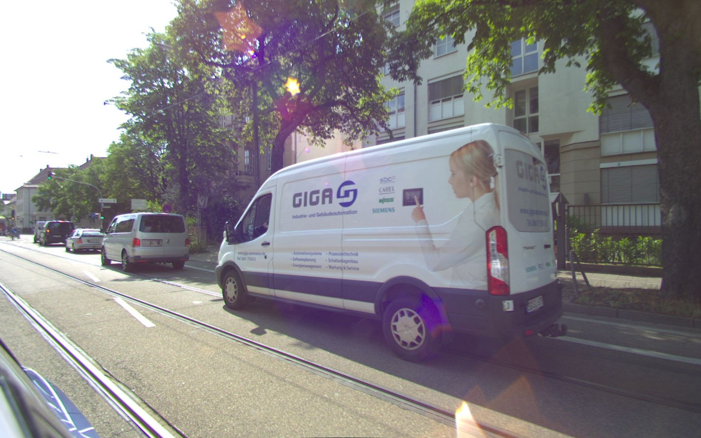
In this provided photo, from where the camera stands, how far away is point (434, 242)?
3.79 metres

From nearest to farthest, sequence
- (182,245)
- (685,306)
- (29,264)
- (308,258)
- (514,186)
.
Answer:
(514,186) < (308,258) < (685,306) < (182,245) < (29,264)

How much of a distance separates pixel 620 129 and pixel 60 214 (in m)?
88.2

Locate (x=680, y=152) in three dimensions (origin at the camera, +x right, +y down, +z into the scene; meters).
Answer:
(5.80, -1.11, 6.30)

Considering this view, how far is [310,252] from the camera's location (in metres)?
5.03

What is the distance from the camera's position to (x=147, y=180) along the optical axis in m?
43.8

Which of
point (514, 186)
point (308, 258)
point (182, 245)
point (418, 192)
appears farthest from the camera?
point (182, 245)

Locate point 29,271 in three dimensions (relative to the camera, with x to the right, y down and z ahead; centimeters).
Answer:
(-1083, 180, 1251)

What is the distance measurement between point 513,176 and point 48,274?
14257mm

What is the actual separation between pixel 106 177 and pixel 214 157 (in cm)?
2845

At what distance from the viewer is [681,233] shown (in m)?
6.27

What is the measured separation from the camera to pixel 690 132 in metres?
6.23

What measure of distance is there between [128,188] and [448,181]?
156 ft

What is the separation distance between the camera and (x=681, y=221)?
247 inches

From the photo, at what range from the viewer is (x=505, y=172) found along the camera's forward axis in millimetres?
3351

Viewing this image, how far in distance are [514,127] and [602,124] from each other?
52.0ft

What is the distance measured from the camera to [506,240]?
3298 millimetres

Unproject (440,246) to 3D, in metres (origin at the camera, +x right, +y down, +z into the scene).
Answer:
(0.97, 0.28, 3.72)

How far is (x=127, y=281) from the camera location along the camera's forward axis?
33.0 ft

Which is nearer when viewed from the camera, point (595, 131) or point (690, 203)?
point (690, 203)

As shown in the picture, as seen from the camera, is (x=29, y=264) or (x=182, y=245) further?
(x=29, y=264)

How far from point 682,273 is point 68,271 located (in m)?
16.7
